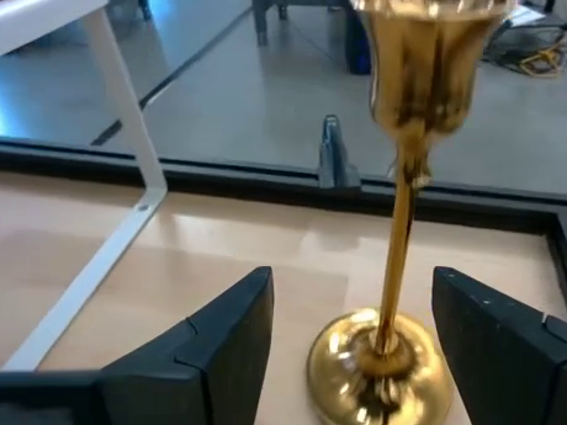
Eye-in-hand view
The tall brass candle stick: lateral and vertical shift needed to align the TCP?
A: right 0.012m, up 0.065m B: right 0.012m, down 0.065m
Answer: B: right 0.012m, down 0.065m
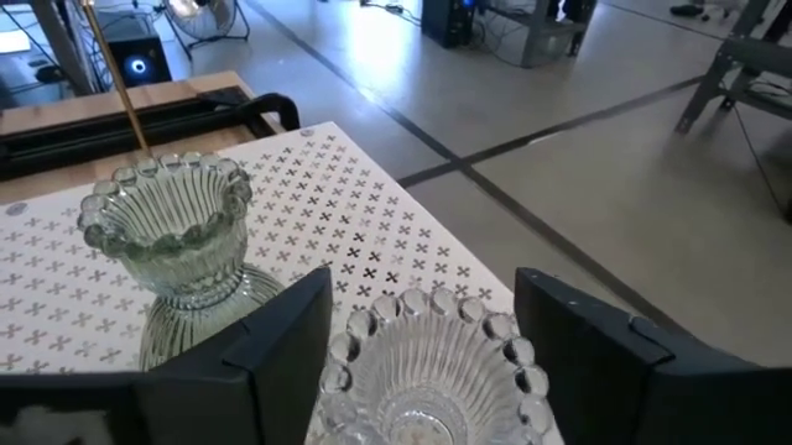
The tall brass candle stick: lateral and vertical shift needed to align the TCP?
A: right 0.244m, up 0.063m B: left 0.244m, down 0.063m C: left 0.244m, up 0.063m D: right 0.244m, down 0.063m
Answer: C: left 0.244m, up 0.063m
